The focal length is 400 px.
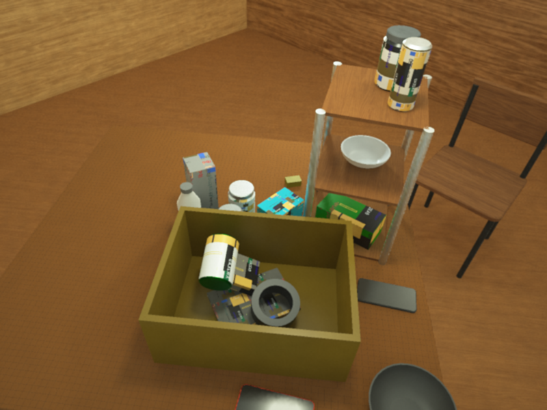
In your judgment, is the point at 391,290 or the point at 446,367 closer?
the point at 391,290

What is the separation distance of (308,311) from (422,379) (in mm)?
275

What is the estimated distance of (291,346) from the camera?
74.5 centimetres

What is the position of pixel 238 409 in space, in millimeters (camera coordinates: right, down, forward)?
(-68, 394, 774)

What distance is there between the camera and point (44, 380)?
80.8 cm

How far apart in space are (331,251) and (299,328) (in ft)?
0.660

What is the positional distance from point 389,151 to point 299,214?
0.905ft

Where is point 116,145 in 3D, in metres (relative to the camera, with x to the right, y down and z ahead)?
(-0.544, -0.207, 1.393)

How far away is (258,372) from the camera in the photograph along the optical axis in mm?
833

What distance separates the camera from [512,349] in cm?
184.1

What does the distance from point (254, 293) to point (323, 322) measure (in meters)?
0.176

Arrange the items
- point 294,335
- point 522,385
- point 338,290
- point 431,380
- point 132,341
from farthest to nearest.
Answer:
point 522,385
point 338,290
point 132,341
point 431,380
point 294,335

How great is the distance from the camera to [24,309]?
92.3 centimetres

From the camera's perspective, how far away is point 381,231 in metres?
1.126

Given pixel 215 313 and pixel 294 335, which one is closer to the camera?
pixel 294 335

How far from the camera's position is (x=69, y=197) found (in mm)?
1197

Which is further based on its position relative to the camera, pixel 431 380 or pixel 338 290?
pixel 338 290

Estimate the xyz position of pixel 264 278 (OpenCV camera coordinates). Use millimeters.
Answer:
(-23, 182, 993)

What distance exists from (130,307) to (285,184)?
1.923 ft

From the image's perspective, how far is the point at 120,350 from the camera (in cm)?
85.9

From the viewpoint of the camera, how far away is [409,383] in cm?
81.6

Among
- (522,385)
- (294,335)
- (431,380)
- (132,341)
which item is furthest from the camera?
(522,385)

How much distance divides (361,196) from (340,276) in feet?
0.628
